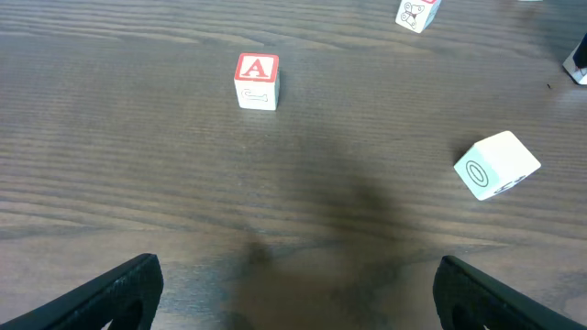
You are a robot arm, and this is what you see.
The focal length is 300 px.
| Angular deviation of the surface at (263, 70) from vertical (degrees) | 86 |
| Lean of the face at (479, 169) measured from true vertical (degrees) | 1 |
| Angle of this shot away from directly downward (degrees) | 30 |
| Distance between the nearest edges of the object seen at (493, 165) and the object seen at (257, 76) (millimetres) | 135 |
